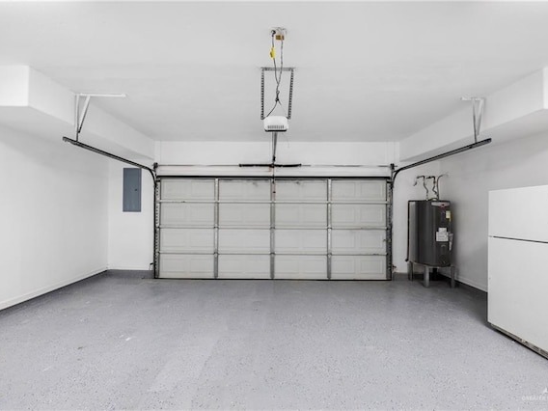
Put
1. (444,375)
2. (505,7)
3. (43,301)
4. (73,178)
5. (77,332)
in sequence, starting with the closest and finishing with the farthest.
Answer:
(505,7) → (444,375) → (77,332) → (43,301) → (73,178)

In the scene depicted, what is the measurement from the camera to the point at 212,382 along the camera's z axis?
2.06m

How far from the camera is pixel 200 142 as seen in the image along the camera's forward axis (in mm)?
5297

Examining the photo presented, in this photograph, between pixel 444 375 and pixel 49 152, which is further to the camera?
pixel 49 152

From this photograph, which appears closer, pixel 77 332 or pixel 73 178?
pixel 77 332

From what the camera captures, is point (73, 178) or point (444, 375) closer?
point (444, 375)

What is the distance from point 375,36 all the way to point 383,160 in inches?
140

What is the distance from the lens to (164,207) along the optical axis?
17.1ft

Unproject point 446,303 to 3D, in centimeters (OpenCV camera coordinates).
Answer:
(238, 136, 389)

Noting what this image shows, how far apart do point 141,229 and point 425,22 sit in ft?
17.2

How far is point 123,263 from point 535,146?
667 cm

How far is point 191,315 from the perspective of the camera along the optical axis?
11.1ft

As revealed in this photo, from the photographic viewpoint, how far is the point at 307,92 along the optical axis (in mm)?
2964

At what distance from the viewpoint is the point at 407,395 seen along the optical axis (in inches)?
77.3

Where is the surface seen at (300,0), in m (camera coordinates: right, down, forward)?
(0.15, -1.21, 1.64)

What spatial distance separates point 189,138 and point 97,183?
190 centimetres

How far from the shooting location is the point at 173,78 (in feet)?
8.68

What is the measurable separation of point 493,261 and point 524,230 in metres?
0.52

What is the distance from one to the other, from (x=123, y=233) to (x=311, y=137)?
403 centimetres

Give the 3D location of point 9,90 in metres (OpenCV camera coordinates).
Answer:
(-2.43, -1.05, 2.48)

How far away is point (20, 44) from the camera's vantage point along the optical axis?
2.11 m

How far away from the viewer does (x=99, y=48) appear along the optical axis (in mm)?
2132

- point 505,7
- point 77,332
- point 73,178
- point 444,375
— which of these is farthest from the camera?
point 73,178
